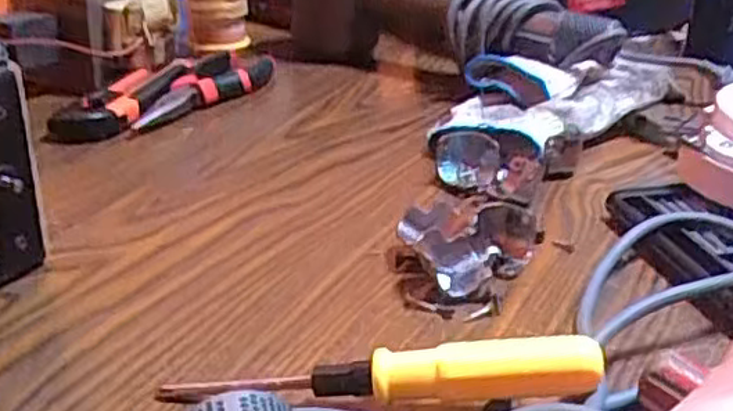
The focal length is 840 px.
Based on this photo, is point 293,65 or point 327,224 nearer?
point 327,224

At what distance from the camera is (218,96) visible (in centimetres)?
60.8

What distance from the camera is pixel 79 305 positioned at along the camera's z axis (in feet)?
1.232

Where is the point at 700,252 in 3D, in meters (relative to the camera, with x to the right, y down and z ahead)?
(0.165, 0.023, 0.397)

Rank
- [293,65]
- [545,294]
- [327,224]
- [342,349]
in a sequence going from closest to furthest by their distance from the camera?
[342,349] < [545,294] < [327,224] < [293,65]

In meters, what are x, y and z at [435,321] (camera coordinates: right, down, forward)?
(0.031, 0.052, 0.369)

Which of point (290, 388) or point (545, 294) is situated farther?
point (545, 294)

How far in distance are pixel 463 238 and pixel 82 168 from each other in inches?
9.21

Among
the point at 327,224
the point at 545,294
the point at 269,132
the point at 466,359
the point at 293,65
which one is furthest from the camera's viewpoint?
the point at 293,65

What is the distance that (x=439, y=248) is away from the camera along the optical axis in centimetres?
39.8

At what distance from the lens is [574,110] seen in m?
0.540

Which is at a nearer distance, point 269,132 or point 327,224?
point 327,224

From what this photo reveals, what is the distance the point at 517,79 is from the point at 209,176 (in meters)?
0.231

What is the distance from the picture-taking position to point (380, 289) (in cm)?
39.1

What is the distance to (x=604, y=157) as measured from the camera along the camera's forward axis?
0.542 meters

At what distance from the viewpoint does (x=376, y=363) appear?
299mm

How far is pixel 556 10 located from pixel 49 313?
0.409 meters

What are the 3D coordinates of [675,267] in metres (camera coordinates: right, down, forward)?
(0.152, 0.031, 0.397)

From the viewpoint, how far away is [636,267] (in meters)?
0.410

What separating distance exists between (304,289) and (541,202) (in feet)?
0.530

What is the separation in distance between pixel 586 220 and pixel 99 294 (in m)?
0.252

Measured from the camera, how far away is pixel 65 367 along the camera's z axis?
1.104ft

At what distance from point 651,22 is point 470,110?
0.347 m
